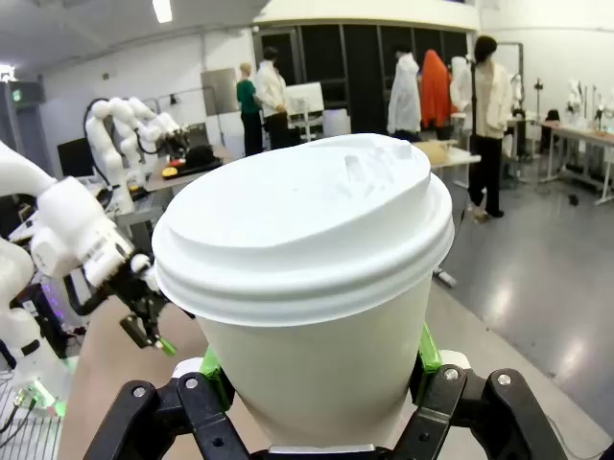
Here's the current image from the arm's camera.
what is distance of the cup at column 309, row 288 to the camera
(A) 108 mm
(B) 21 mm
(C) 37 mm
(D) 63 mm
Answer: (D) 63 mm
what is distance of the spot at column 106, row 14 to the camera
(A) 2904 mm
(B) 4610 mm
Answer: (A) 2904 mm
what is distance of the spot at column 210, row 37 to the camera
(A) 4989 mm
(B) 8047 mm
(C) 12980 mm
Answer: (A) 4989 mm
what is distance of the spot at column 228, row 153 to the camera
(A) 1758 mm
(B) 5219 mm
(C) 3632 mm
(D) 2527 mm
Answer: (D) 2527 mm
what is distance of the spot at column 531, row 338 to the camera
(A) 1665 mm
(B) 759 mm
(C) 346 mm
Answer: (A) 1665 mm
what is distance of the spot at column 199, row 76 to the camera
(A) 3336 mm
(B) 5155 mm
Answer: (B) 5155 mm
